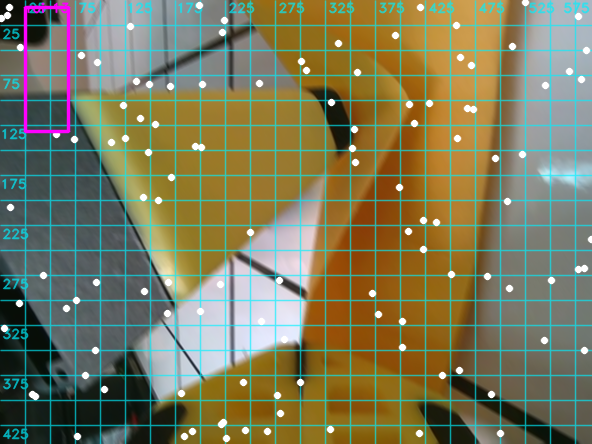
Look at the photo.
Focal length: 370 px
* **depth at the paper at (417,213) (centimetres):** 9
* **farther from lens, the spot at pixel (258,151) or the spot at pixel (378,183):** spot at pixel (378,183)
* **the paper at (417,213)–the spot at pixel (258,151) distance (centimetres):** 4
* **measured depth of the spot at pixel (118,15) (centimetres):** 36
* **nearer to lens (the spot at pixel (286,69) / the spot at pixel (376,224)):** spot at pixel (376,224)
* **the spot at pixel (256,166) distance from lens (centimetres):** 6
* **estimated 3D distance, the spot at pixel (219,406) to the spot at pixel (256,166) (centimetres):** 4
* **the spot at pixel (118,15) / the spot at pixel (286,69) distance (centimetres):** 31
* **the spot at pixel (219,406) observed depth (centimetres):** 7
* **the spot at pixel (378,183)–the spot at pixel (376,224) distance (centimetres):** 1
